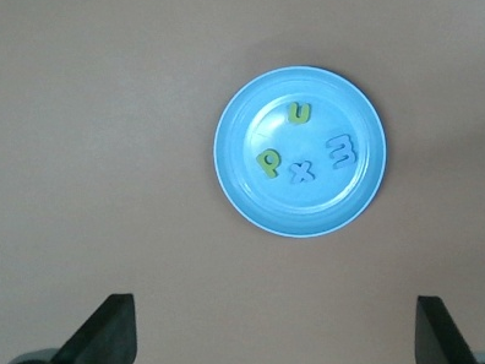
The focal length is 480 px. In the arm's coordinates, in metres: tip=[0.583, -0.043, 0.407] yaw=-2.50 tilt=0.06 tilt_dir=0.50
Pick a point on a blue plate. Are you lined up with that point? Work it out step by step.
Blue plate: at (299, 139)
Going straight down, the gripper lands at: (316, 168)
Gap right in the image ≈ -0.021 m
Gap up in the image ≈ 0.036 m
Image right, in the arm's axes = (cos(yaw), sin(yaw)) = (cos(-2.50), sin(-2.50)) = (-0.801, -0.598)
Image up, in the arm's axes = (-sin(yaw), cos(yaw)) = (0.598, -0.801)
Move = gap right × image right + gap up × image up = -0.021 × (-0.801, -0.598) + 0.036 × (0.598, -0.801) = (0.038, -0.016) m
Goal = tip + move = (0.583, -0.043) + (0.038, -0.016) = (0.621, -0.059) m
Distance to move = √(0.038² + (-0.016)²) = 0.041 m
Lined up (within 0.02 m)? 0.041 ≥ 0.02, so no
